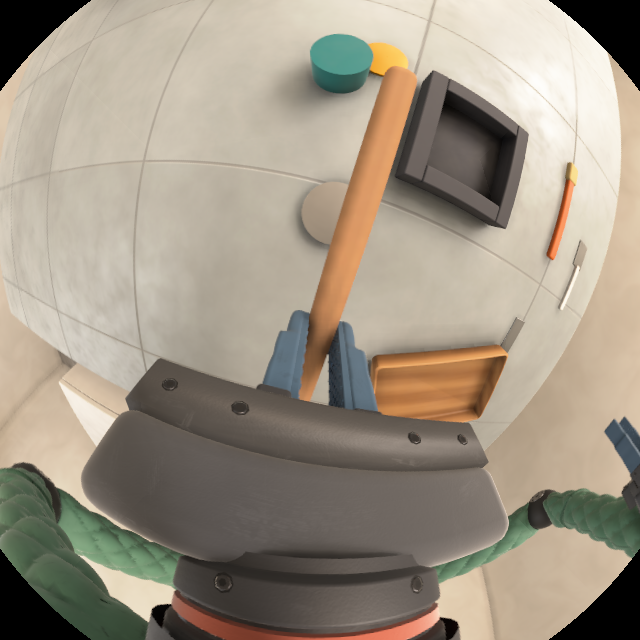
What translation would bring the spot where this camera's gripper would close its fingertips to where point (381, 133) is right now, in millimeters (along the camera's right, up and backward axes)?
(30, 95, 67)

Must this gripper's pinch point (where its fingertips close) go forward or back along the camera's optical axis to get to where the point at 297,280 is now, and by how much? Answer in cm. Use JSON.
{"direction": "forward", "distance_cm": 12.0}

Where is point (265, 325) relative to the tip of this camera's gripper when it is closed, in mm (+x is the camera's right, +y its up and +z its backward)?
(-70, -1, -147)

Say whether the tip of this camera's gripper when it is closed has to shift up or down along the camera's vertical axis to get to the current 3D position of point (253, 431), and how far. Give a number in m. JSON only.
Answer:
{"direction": "down", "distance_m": 0.020}

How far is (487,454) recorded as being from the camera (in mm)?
1460

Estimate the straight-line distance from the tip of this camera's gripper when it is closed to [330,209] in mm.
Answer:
141

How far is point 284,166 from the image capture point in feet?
0.700

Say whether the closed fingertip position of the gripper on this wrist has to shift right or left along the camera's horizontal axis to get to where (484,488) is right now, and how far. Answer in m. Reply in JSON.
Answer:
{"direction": "right", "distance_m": 0.048}

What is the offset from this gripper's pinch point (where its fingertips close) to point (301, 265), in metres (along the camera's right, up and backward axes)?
(-0.021, 0.068, -0.111)

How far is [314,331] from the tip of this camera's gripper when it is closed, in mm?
16

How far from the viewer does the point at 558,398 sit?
3.226 feet

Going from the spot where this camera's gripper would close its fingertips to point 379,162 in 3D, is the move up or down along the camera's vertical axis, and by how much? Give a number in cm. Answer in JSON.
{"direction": "up", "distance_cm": 8.1}

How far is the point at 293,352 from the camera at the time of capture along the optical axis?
4.12 inches

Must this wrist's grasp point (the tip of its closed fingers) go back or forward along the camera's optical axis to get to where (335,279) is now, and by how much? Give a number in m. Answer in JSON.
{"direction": "back", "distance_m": 0.031}

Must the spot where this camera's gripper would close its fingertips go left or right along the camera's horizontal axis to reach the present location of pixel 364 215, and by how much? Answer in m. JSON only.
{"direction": "right", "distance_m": 0.022}

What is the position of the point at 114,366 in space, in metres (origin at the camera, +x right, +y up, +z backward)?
(-0.424, -0.096, -0.353)

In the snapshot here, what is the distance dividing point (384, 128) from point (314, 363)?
0.138m

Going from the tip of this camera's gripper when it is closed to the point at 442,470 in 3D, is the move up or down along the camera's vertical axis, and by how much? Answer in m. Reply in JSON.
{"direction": "down", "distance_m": 0.038}

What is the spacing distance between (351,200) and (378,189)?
0.57 inches
